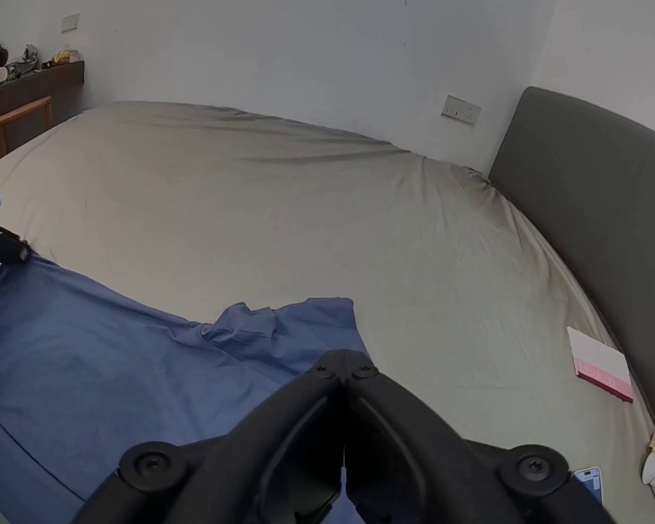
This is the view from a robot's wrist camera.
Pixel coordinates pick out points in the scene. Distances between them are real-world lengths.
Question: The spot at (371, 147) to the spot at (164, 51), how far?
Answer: Roughly 42 inches in a straight line.

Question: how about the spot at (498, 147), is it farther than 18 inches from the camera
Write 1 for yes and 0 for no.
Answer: 1

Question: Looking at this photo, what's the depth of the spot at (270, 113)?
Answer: Roughly 43 inches.

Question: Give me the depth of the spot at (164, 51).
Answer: Looks like 35 inches.

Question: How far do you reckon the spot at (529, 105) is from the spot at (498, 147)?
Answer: They're about 11 inches apart.

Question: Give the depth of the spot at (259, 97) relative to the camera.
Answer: Maybe 41 inches.

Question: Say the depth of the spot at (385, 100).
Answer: I'd say 40 inches.

